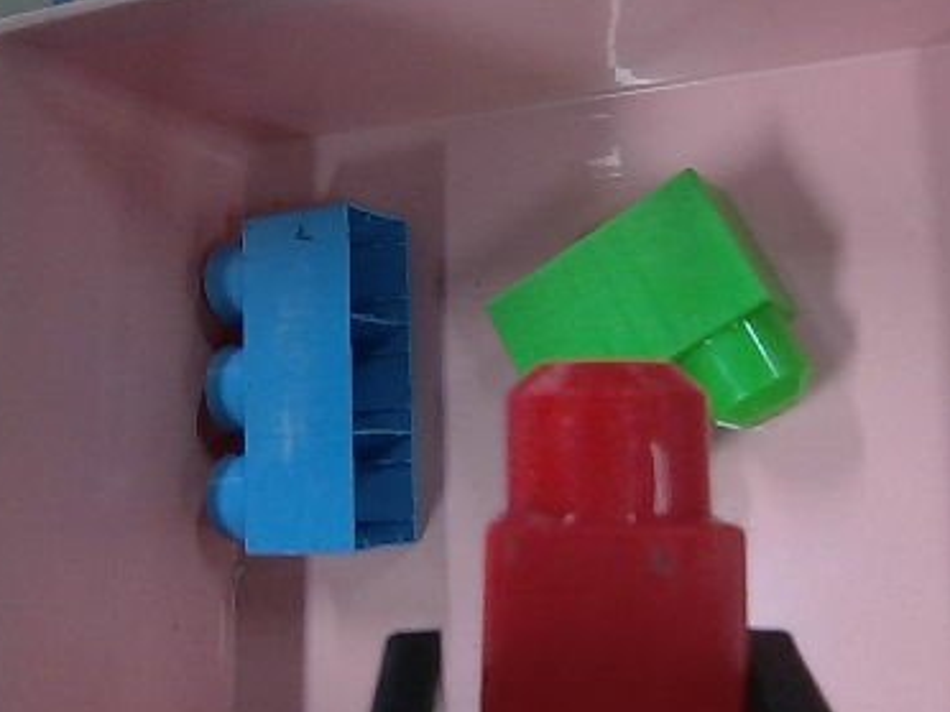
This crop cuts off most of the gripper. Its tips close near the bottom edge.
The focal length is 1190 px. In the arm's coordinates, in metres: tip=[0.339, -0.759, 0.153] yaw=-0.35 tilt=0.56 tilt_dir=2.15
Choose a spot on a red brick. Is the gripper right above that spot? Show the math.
Red brick: pixel (609, 603)
Spot straight below the gripper: (585, 700)
Offset right in the picture: about 0.012 m
Offset up in the picture: about 0.014 m
Picture right, in the arm's axes = (cos(yaw), sin(yaw)) = (cos(-0.35), sin(-0.35)) = (0.939, -0.343)
Picture up, in the arm's axes = (-sin(yaw), cos(yaw)) = (0.343, 0.939)
Move = offset right * picture right + offset up * picture up = 0.012 * (0.939, -0.343) + 0.014 * (0.343, 0.939) = (0.016, 0.009) m
Goal = tip + move = (0.339, -0.759) + (0.016, 0.009) = (0.355, -0.750) m
Length of the move = sqrt(0.016^2 + 0.009^2) = 0.018 m
Lined up (within 0.02 m)? 0.018 < 0.02, so yes
